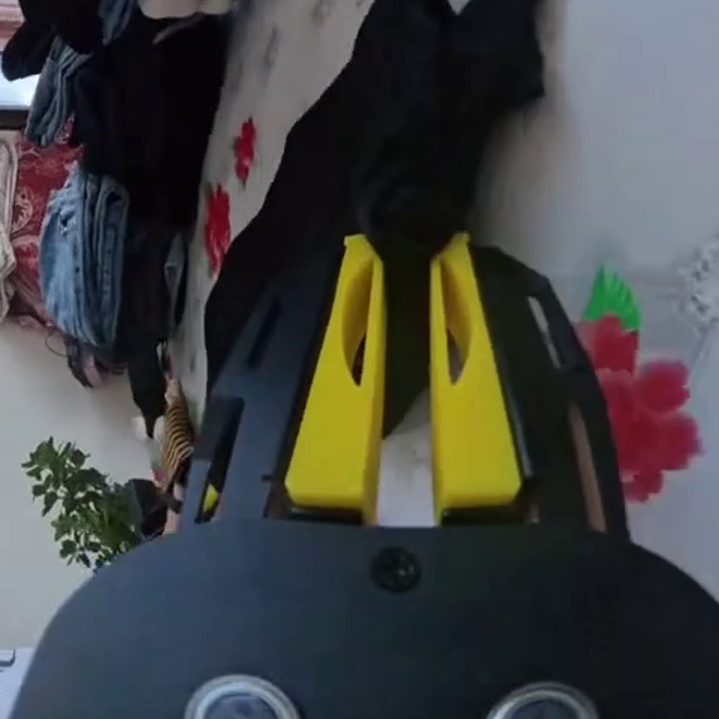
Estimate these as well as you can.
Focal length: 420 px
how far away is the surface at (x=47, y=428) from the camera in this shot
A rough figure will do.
Approx. 1583 millimetres.
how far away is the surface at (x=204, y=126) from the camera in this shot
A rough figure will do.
Approx. 680 millimetres.
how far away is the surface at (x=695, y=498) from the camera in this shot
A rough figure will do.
Approx. 150 millimetres.
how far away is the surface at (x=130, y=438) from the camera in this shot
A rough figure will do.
Approx. 1757 millimetres.
